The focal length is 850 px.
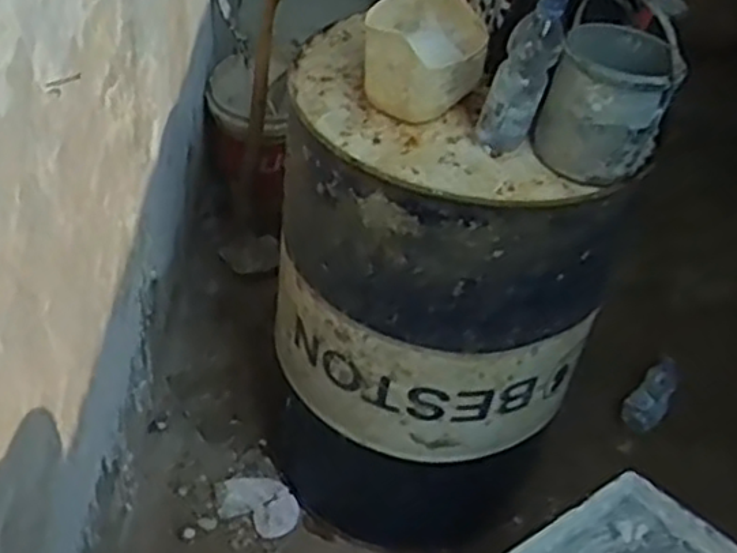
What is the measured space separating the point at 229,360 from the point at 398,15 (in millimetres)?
1170

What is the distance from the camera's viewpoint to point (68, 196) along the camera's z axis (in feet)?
3.692

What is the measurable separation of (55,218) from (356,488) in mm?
1171

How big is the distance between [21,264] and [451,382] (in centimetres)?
76.1

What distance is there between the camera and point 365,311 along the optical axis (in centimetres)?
138.0

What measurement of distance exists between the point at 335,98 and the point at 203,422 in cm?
98.6

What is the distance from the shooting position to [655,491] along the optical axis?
1.412m

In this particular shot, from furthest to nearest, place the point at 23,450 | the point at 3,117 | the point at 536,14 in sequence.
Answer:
the point at 536,14 > the point at 23,450 > the point at 3,117

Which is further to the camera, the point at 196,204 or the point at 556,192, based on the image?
the point at 196,204

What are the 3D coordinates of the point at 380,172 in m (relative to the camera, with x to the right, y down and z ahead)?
(0.016, -0.149, 1.206)

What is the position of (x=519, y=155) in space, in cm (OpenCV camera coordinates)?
(22.1, -18.1, 127.8)

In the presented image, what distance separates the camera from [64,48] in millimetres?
1043

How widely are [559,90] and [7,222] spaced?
757 mm

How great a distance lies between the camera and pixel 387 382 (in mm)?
1480

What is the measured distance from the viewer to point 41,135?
98.4 cm

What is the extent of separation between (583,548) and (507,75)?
2.327ft

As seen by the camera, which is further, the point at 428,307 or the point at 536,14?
the point at 428,307

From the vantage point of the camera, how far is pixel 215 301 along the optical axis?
234.5 cm

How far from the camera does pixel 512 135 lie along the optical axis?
1.238 meters

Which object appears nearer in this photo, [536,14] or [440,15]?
[536,14]

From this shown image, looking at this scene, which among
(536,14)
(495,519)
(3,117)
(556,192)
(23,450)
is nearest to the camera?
(3,117)

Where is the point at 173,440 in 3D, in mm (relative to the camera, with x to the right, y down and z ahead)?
(-442, 367, 1924)

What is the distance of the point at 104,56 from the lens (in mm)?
1267
